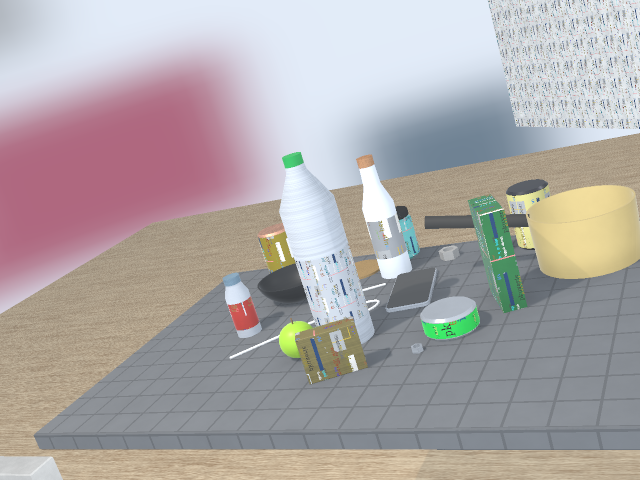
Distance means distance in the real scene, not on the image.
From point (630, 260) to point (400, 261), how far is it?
0.411 m

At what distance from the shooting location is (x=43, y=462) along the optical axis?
2.420 meters

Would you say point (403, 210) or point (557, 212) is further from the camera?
point (403, 210)

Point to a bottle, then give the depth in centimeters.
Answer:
(321,249), 116.2 centimeters

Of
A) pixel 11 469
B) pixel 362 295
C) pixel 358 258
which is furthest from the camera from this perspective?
pixel 11 469

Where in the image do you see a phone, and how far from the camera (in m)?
(412,290), 1.338 m

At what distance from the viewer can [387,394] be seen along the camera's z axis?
3.394ft

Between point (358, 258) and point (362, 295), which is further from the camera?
point (358, 258)

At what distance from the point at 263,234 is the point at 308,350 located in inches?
20.33

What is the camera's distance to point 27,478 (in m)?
2.378

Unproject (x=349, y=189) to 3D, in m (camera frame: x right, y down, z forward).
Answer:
(0.246, -0.421, 6.435)

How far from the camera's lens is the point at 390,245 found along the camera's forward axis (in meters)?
1.426

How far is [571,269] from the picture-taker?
1.203 metres

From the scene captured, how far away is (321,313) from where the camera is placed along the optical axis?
3.934 feet

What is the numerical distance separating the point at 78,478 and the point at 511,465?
171.5 centimetres

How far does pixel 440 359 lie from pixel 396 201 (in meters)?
4.577

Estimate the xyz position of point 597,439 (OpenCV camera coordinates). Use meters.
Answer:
(0.300, 0.216, 0.836)

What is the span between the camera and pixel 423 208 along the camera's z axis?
524.1 cm

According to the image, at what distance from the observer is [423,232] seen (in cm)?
473.9
